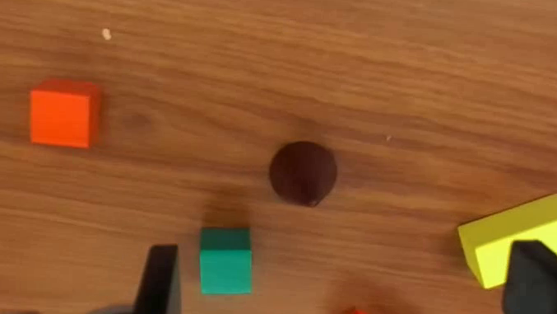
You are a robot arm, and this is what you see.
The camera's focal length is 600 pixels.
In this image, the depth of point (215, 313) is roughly 39.2 cm.
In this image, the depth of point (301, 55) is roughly 34.1 cm.
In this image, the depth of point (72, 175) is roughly 35.6 cm.
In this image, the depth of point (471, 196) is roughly 37.2 cm.
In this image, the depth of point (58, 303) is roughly 38.3 cm.
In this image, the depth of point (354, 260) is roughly 38.4 cm.
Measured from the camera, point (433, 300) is 39.6 cm away.
